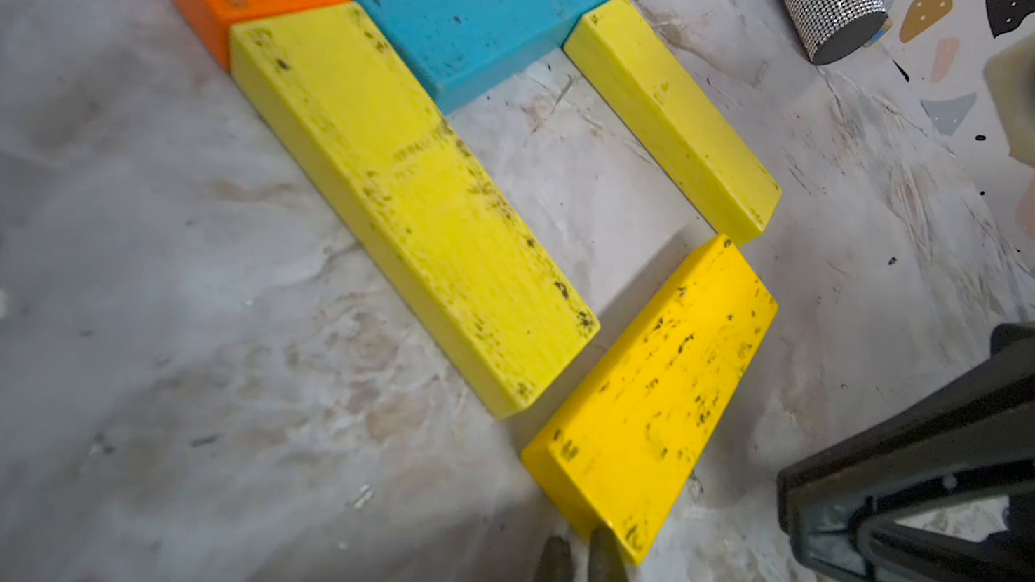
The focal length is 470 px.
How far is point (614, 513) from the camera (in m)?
0.095
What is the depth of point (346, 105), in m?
0.095
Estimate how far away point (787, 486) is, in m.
0.117
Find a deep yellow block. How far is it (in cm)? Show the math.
Position in the image: (654, 402)
Opposite edges: (610, 350), (711, 436)
Span in the image = sqrt((711 - 610)**2 + (436 - 350)**2) = 133 px
Physical span ~ 3.2 cm
Depth = focal length * physical span / span in the image = 470 * 3.2 / 133 = 11.3 cm
